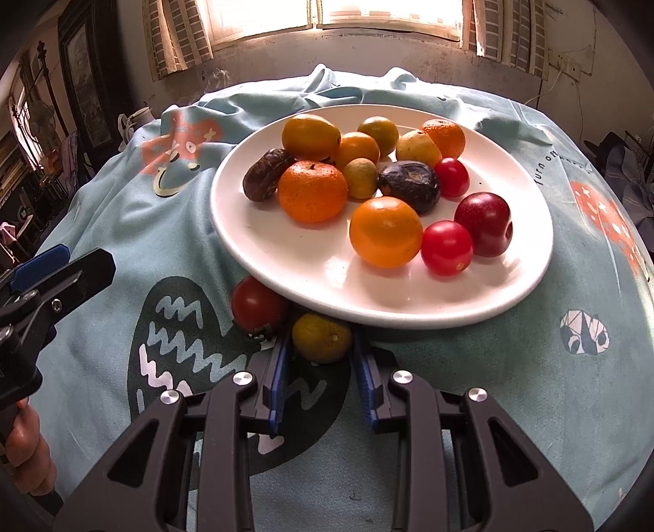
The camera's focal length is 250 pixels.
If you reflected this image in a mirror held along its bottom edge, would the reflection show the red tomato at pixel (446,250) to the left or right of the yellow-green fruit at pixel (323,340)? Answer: Right.
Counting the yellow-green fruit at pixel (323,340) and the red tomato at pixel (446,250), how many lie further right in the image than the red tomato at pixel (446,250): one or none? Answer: None.
